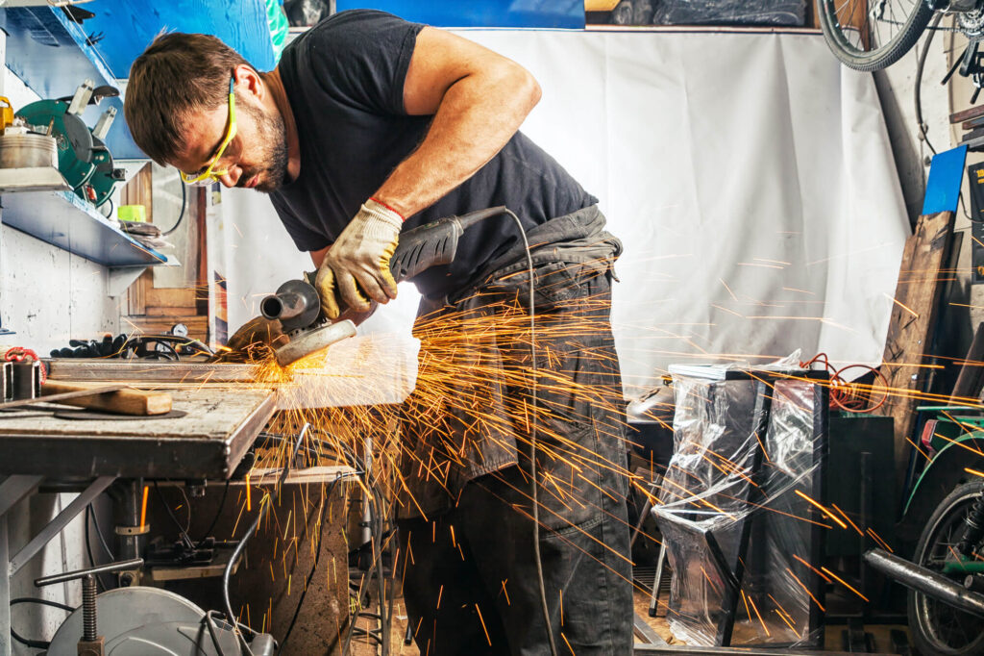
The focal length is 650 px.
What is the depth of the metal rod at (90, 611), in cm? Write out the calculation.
Endpoints: (90, 574), (89, 641)
Actual span ~ 12.7 cm
Span in the image = sqrt((90 - 89)**2 + (641 - 574)**2) = 67 px
Distance = focal length * actual span / span in the image = 650 * 12.7 / 67 = 123.2 cm
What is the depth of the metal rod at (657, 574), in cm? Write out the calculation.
Endpoints: (664, 541), (651, 616)
Actual span ~ 32.8 cm
Span in the image = sqrt((664 - 651)**2 + (616 - 541)**2) = 76 px
Distance = focal length * actual span / span in the image = 650 * 32.8 / 76 = 280.5 cm
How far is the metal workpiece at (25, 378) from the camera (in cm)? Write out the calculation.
Endpoints: (25, 360), (25, 399)
Actual span ~ 5.3 cm
Span in the image = 399 - 360 = 39 px
Distance = focal length * actual span / span in the image = 650 * 5.3 / 39 = 88.3 cm
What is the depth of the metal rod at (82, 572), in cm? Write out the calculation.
Endpoints: (34, 583), (144, 562)
Actual span ~ 22.3 cm
Span in the image = sqrt((144 - 34)**2 + (583 - 562)**2) = 112 px
Distance = focal length * actual span / span in the image = 650 * 22.3 / 112 = 129.4 cm
